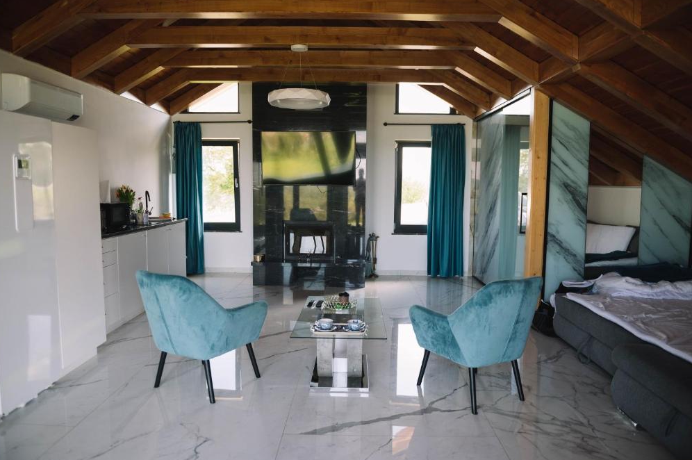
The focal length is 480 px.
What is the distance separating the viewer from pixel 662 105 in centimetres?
397

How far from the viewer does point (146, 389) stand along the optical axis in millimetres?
3292

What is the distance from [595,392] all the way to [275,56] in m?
4.77

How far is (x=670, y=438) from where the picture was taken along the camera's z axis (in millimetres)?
2432

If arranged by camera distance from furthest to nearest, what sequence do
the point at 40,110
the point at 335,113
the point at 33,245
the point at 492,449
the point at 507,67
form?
the point at 335,113, the point at 507,67, the point at 40,110, the point at 33,245, the point at 492,449

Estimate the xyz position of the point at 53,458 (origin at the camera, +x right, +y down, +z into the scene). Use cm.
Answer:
(-150, 117, 245)

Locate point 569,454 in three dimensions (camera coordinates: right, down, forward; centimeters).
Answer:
(119, 119, 252)

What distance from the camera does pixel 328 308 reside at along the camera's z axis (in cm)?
374

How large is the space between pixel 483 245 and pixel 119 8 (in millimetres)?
5212

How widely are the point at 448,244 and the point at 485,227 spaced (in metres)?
0.79

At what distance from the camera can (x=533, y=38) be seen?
383 centimetres

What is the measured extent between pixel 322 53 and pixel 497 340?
4122 mm

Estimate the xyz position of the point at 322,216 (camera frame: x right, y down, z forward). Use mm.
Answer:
(-342, -194, 6810)

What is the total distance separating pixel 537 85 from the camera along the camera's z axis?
469 cm

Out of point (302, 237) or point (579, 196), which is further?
point (302, 237)

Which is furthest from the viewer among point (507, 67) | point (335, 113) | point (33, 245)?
point (335, 113)

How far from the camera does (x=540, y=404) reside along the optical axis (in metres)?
3.10

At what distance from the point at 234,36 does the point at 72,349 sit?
3.24 m

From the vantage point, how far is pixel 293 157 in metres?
6.72

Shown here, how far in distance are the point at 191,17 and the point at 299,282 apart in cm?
386

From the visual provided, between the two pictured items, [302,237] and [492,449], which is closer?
[492,449]

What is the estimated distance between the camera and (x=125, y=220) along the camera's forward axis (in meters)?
5.07

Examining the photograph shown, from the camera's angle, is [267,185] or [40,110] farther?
[267,185]
